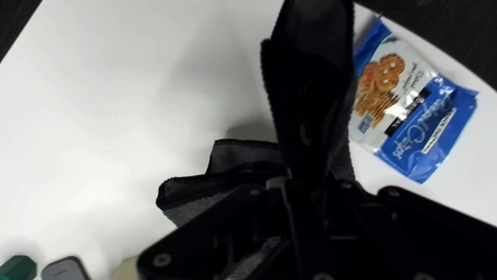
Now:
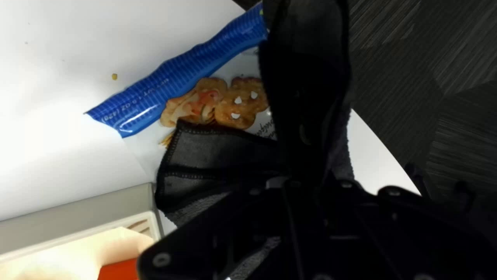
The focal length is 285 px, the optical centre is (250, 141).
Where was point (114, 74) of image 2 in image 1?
hidden
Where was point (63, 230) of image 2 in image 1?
hidden
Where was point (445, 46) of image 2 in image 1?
out of view
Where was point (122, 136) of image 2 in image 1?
hidden
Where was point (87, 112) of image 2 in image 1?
hidden
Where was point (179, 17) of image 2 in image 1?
hidden
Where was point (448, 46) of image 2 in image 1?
out of view
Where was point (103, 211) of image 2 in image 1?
hidden
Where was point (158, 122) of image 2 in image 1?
hidden
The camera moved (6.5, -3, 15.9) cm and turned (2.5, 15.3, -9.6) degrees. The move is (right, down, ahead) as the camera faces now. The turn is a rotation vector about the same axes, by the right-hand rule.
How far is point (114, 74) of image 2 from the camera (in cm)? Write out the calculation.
Same point in image 1: hidden, so can't triangulate
Estimated depth ≈ 20.7 cm
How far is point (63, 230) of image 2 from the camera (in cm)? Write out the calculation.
Same point in image 1: hidden, so can't triangulate
Estimated depth ≈ 16.2 cm
